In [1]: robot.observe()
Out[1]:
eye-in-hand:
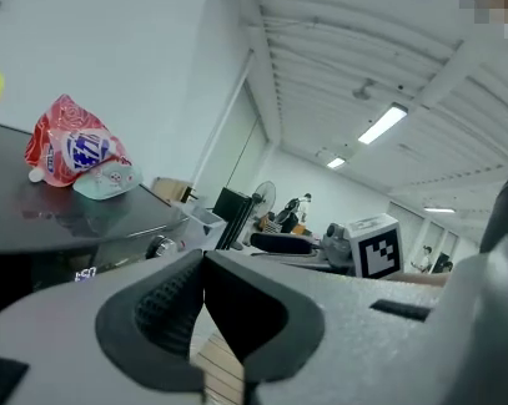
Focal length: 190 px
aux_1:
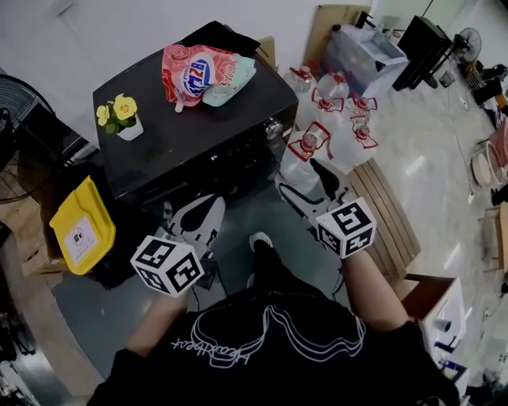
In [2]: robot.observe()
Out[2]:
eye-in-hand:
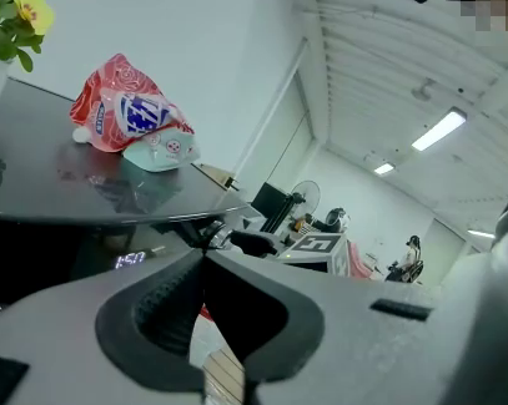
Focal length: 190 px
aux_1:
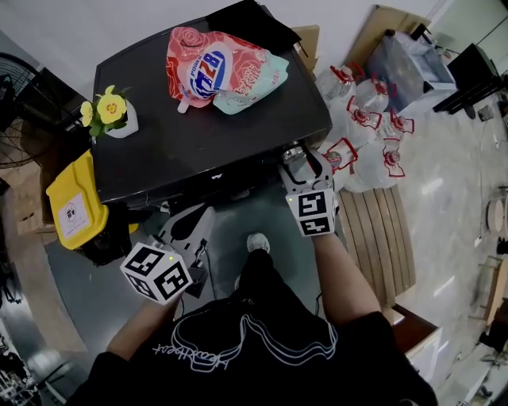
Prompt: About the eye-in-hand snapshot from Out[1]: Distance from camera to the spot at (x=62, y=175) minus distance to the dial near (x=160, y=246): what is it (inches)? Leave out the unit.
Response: -5.4

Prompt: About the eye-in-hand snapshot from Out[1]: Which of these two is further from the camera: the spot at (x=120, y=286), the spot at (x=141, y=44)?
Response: spot at (x=141, y=44)

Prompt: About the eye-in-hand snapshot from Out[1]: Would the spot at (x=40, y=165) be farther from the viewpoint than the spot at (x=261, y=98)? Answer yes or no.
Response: No.

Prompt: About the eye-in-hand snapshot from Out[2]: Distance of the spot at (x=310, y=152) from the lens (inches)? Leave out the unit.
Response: 190.8

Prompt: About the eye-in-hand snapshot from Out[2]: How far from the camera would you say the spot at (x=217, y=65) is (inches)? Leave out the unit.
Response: 38.2

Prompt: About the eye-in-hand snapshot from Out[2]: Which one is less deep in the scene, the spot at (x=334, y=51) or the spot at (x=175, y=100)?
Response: spot at (x=175, y=100)

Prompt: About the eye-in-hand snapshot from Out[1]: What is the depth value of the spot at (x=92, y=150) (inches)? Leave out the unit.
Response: 8.9

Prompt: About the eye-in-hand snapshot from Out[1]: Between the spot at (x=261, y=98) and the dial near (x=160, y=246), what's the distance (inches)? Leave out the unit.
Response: 126.3

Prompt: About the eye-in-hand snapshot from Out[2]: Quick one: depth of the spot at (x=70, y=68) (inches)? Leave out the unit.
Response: 14.3

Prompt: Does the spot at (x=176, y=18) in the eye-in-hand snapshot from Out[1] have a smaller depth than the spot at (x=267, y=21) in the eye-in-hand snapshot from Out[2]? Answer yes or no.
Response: Yes.

